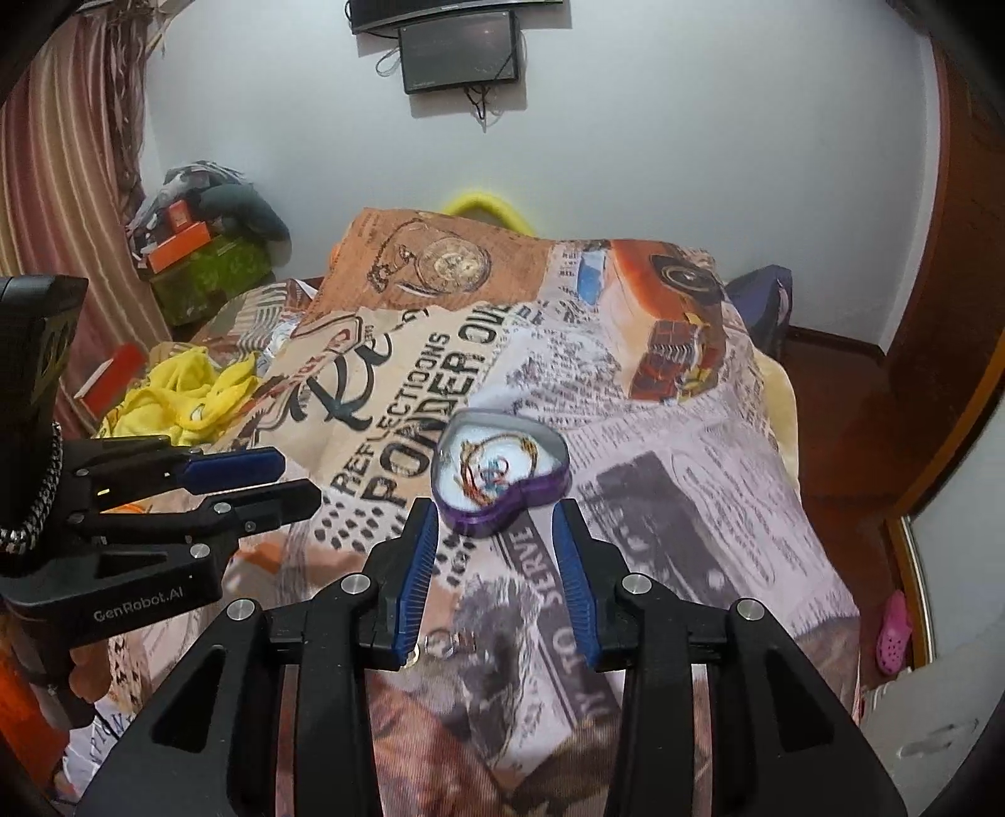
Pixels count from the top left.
### How wide is the purple heart-shaped tin at [553, 489] where the fingers would close on it, in meters? Answer in JSON.
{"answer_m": 0.100}

### Depth-wise, which is further back, the purple heart-shaped tin at [553, 489] or the yellow garment at [183, 390]? Answer in JSON.
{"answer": "yellow garment"}

